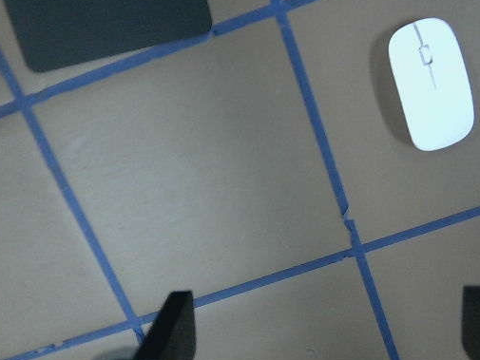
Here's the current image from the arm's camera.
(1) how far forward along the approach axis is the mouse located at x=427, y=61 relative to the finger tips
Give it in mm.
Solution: ~216 millimeters
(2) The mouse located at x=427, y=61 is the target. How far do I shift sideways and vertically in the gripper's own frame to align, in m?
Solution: right 0.098 meters / up 0.097 meters
